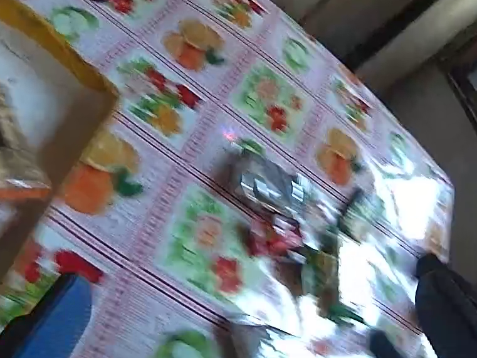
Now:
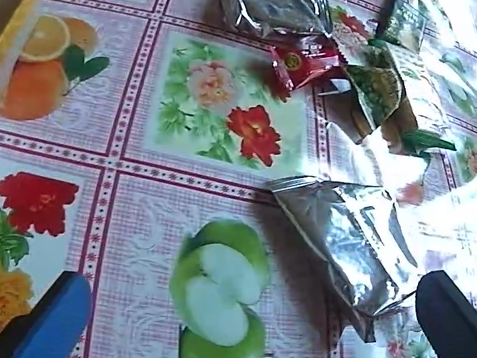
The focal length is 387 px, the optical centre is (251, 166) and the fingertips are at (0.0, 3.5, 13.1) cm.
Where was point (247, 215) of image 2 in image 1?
[207, 330]
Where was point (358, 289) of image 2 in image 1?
out of view
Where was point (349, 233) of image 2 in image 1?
out of view
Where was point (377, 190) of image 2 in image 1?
[297, 339]
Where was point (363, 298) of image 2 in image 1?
out of view
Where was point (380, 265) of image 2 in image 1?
out of view
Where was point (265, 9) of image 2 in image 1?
[258, 187]
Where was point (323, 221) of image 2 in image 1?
[254, 348]
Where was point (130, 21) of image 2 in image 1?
[164, 161]
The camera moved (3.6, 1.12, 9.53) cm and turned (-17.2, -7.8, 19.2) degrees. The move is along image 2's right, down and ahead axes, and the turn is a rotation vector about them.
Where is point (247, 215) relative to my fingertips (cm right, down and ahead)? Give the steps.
Match in image 1: (207, 330)
Lens distortion: large, but it mostly cancels out here
With the camera's turn undone = (207, 330) rotated by (17.2, 7.8, -19.2) degrees = (294, 203)
Shift in x = 294 − 247 = 47 px
Pixels from centre = 294 − 251 = 43 px
Depth = (focal length × move right − pixels from centre × move ahead) ÷ shift = (387 × 3.6 − 43 × 9.53) ÷ 47 = (1393.2 − 409.79) ÷ 47 = 983.41 ÷ 47 = 20.9 cm
Right of the camera = (x − centre x) × depth ÷ focal length = (247 − 251) × 20.9 ÷ 387 = -0.2 cm
Down from the camera = (y − centre y) × depth ÷ focal length = (215 − 166) × 20.9 ÷ 387 = 2.6 cm
From the fingertips = (right, down, depth) − fingertips = (-0.2, 2.6, 20.9) − (0.0, 3.5, 13.1) = (-0.2, -0.9, 7.8) cm
Would closing now pinch that exact spot? no
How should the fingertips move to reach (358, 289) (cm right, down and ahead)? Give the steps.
Match in image 1: out of view, so can't triangulate
Depth by eye ≈ 17.7 cm
Right of the camera ≈ 5.2 cm
Down from the camera ≈ 6.0 cm
From the fingertips = (right, down, depth) − fingertips = (5.2, 6.0, 17.7) − (0.0, 3.5, 13.1) = (5.2, 2.5, 4.6) cm
Would closing now pinch that exact spot? no
